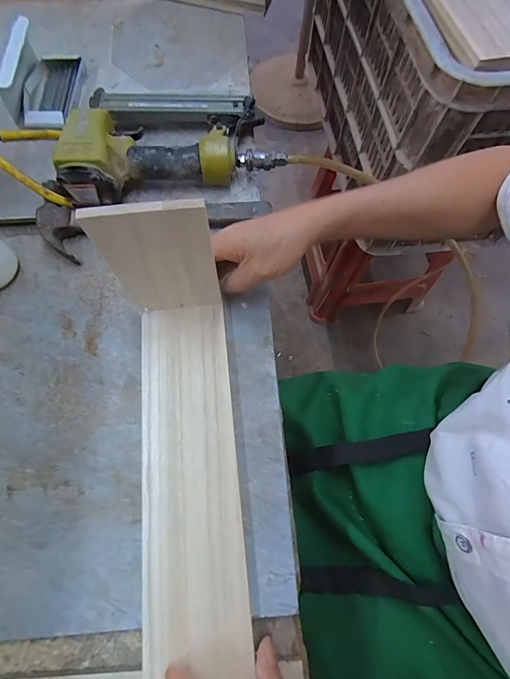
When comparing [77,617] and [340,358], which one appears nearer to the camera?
[77,617]

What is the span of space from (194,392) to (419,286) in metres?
0.847

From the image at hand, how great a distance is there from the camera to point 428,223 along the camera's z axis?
1.067ft

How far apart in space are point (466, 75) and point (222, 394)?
40.4 centimetres

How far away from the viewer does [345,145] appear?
65.8cm

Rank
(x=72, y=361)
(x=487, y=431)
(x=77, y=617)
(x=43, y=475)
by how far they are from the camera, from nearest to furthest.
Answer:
1. (x=487, y=431)
2. (x=77, y=617)
3. (x=43, y=475)
4. (x=72, y=361)

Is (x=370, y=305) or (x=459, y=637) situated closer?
(x=459, y=637)

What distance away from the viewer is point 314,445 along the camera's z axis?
1.335 feet

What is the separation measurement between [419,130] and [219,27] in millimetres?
355

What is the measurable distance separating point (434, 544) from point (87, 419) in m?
0.360

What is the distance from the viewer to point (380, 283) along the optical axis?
3.080ft

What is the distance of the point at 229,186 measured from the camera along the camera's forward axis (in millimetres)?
427

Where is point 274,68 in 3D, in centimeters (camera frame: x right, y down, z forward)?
(8.4, -118.6, 148.8)

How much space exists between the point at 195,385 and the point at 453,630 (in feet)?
1.074

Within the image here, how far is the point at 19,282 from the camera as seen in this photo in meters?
0.391

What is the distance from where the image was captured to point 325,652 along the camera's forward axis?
369 millimetres

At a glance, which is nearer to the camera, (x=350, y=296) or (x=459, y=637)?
(x=459, y=637)

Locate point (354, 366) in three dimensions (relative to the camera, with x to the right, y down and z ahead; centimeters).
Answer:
(30.0, 8.3, 102.7)

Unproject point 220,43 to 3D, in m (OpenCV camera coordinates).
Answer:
(-0.052, -0.446, 0.511)

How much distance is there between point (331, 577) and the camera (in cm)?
39.0

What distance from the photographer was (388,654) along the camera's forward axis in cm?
34.2

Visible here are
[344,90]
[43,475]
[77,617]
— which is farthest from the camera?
[344,90]

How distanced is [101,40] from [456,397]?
69.2cm
